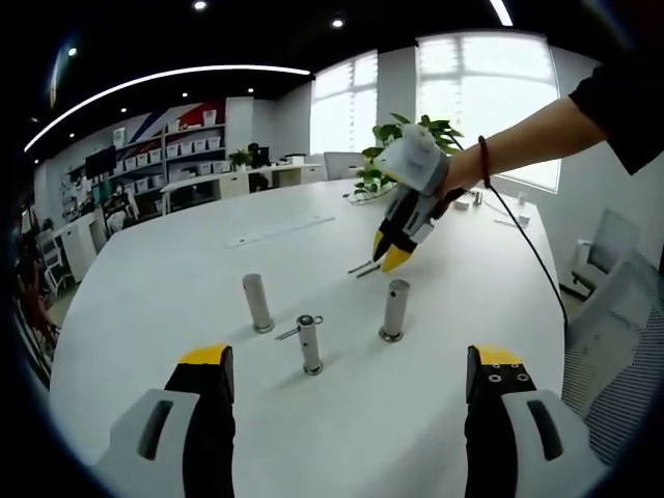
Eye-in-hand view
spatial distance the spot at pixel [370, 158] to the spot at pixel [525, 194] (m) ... 1.9
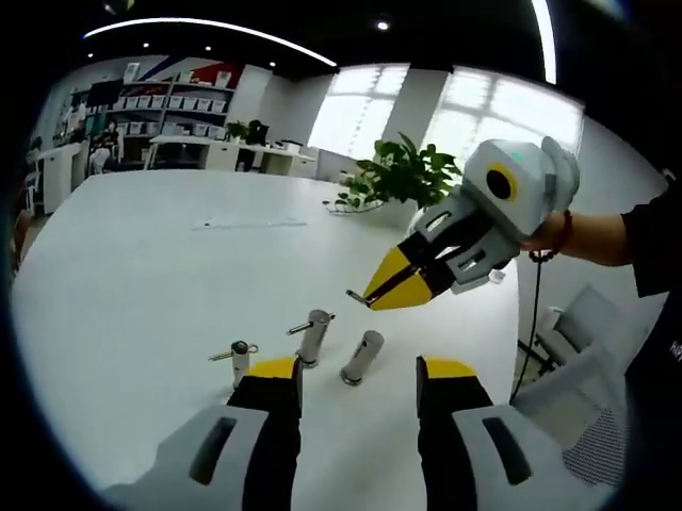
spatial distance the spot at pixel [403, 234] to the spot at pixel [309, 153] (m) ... 3.7
